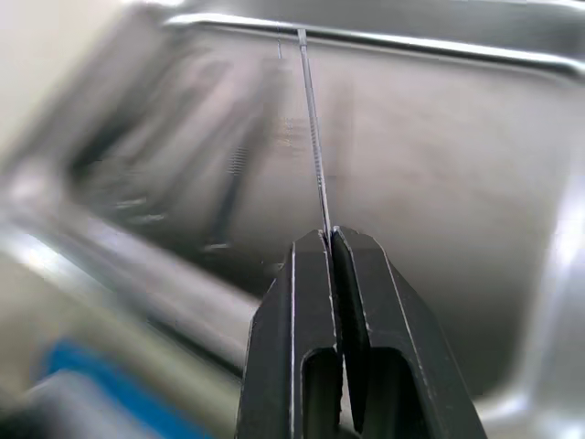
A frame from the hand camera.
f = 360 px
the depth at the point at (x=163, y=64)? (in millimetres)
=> 261 millimetres
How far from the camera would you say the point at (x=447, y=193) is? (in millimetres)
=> 160 millimetres
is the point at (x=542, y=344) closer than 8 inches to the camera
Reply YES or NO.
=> YES
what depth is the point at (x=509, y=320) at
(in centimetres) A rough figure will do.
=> 13 centimetres
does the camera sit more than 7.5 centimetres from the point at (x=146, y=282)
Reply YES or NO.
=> YES
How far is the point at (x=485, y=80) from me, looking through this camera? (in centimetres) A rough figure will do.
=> 19 centimetres
